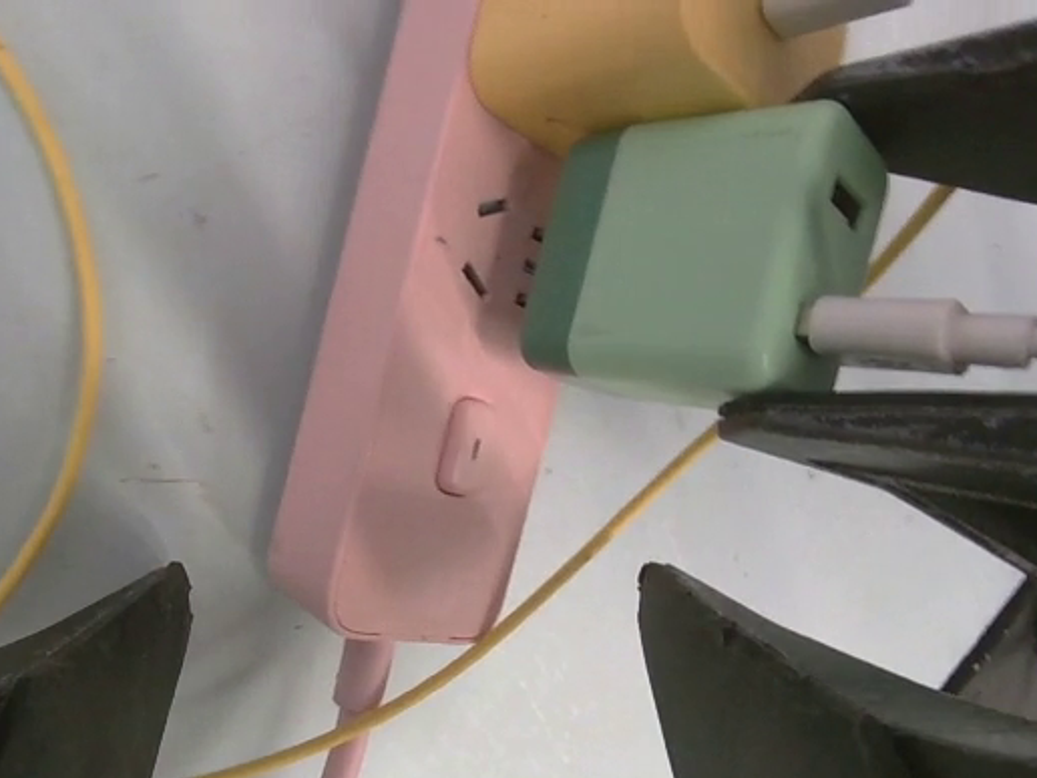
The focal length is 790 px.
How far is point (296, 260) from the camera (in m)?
0.15
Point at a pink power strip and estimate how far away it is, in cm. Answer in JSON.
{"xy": [429, 413], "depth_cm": 14.2}
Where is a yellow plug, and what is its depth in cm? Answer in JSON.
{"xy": [565, 71], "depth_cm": 12.2}
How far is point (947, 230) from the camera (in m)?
0.27
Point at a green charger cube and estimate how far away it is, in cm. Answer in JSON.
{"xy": [696, 232], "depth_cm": 11.4}
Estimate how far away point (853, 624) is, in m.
0.27
